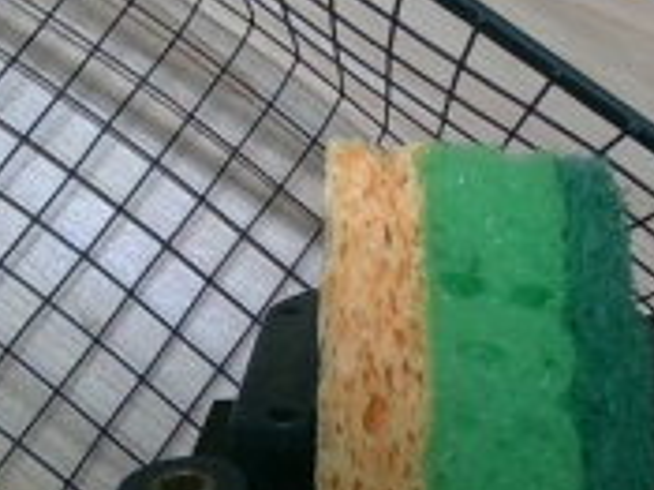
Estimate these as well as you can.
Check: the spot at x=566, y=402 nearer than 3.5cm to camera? nope
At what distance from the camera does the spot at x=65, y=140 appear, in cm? 19cm or so.
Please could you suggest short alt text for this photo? Colourful sponges above a wire basket
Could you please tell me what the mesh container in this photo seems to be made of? It seems to be made of dark metal wire.
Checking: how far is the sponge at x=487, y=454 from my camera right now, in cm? Roughly 6cm.
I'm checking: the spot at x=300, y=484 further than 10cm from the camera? nope
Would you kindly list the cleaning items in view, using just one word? Sponges
